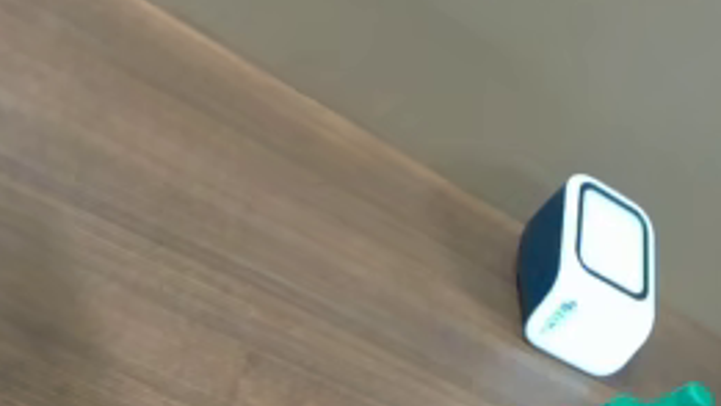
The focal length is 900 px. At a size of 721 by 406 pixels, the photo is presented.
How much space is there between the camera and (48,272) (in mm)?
453

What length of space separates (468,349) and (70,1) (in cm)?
35.9

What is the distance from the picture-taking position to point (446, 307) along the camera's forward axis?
61.7 cm

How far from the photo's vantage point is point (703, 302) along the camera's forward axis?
804 millimetres

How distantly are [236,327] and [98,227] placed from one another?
0.091m

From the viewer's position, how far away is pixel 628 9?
648 mm

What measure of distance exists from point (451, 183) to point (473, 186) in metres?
0.021

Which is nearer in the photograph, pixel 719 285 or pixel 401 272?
pixel 401 272

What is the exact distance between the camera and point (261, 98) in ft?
2.212

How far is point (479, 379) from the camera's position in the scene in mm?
582

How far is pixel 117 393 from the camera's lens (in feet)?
1.395

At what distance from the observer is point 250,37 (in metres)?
0.693

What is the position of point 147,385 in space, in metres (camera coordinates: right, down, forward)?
(-0.099, 0.085, 0.437)

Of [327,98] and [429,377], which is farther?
[327,98]

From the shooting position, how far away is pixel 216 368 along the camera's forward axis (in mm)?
468

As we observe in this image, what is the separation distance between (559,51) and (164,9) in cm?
30.2

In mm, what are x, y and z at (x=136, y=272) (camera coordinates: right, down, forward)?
(-116, 36, 485)

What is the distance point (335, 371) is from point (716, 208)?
1.310 feet

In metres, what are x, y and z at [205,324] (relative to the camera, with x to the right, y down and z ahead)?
(-0.080, 0.063, 0.484)

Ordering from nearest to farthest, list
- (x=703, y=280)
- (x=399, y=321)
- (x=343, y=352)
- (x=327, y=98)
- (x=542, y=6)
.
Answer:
(x=343, y=352) < (x=399, y=321) < (x=542, y=6) < (x=327, y=98) < (x=703, y=280)

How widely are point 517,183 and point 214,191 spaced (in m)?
0.287

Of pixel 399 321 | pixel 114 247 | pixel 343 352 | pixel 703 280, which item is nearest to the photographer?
pixel 114 247

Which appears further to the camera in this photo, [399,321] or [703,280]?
[703,280]
